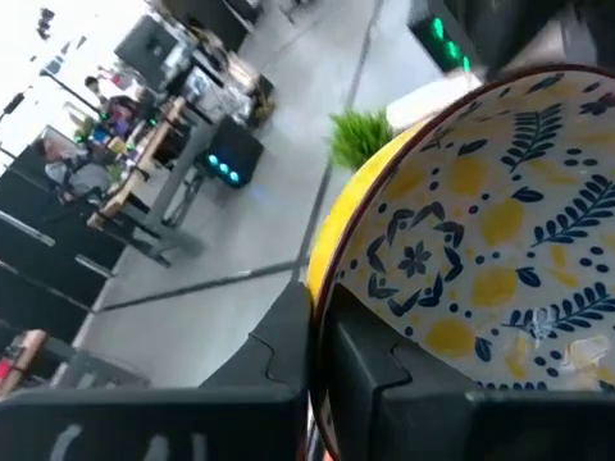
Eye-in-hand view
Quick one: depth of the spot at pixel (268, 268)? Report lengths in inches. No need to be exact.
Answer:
105 in
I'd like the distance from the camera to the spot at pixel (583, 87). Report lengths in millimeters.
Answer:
120 mm
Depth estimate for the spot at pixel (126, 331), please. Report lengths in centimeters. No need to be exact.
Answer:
370 cm
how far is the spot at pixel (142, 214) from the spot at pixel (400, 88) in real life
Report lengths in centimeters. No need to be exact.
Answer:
226 cm
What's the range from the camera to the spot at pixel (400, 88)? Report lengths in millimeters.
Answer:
2779 mm
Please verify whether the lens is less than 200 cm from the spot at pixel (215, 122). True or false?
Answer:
False
